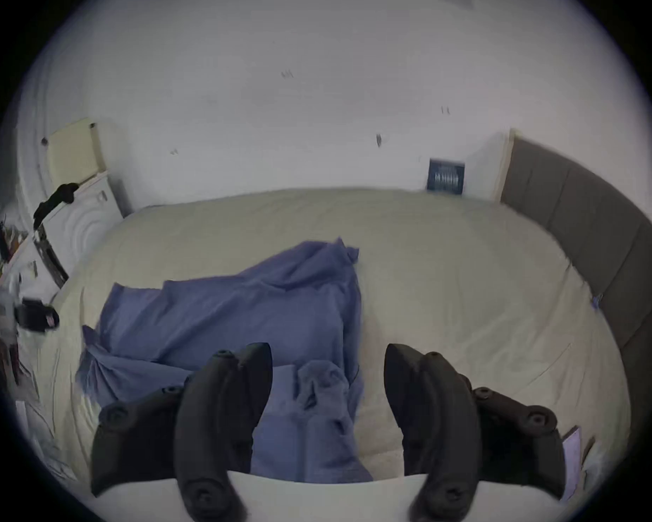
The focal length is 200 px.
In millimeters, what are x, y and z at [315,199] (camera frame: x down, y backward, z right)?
(-208, -653, -36)

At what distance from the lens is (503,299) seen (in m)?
0.27

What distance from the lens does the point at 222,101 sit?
1.915 ft

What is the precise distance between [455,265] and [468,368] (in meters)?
0.22

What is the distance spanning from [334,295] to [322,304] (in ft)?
0.08

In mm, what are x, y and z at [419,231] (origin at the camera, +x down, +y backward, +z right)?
(-74, -464, 236)

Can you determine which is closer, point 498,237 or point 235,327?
point 235,327

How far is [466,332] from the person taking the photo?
0.25 metres

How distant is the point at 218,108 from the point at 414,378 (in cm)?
100.0

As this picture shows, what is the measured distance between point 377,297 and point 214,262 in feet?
1.18

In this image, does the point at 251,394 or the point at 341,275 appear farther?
the point at 341,275

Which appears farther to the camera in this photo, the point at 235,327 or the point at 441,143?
the point at 441,143

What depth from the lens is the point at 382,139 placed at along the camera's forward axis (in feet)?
2.18

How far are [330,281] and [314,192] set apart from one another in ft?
1.56

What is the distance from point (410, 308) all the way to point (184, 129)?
3.656 ft

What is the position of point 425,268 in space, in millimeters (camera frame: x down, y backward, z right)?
(15, -361, 194)

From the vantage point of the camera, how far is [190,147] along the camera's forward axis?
0.71 m

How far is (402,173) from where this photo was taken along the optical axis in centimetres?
73.6

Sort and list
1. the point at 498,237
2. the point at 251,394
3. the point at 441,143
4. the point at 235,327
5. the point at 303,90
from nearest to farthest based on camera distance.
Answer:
the point at 251,394 < the point at 235,327 < the point at 498,237 < the point at 303,90 < the point at 441,143

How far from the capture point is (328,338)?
252mm

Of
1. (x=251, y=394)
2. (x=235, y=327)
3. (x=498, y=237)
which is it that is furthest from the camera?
(x=498, y=237)

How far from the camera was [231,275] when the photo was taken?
0.35 metres

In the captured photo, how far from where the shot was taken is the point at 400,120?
605 mm
